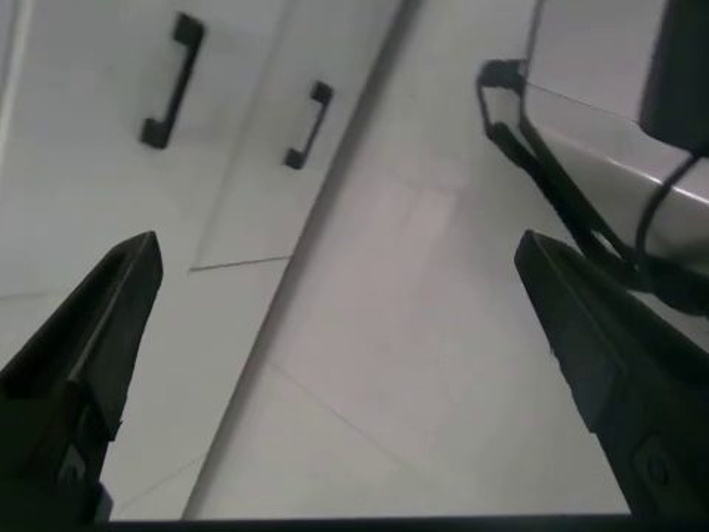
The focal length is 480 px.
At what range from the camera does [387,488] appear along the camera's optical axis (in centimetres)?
81.8

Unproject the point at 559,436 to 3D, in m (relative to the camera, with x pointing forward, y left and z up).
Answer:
(0.695, -0.283, -0.238)

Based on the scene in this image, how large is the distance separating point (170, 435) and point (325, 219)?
408mm

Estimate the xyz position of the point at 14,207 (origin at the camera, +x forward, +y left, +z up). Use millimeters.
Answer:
(297, 223, 39)

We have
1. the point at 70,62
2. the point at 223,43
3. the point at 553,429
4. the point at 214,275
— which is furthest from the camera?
the point at 553,429

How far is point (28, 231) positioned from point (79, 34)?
134 mm

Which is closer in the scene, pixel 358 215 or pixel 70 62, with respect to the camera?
pixel 70 62

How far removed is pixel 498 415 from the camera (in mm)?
728

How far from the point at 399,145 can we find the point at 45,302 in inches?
21.53

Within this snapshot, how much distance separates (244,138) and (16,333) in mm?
260

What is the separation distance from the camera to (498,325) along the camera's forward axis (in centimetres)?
71.6

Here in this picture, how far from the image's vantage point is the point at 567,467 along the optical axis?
693 mm

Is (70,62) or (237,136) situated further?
(237,136)

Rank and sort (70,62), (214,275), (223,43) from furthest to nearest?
(214,275)
(223,43)
(70,62)

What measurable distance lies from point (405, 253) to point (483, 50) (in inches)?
12.01

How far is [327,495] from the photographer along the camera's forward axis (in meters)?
0.865

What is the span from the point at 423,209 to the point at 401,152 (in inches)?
3.65

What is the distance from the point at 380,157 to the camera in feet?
2.505

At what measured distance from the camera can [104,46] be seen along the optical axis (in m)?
0.300

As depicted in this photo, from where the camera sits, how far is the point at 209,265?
51.5 cm

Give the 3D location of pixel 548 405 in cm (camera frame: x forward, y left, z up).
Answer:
(69.6, -26.9, -19.5)

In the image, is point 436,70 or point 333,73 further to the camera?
point 436,70

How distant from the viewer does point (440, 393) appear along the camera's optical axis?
762mm
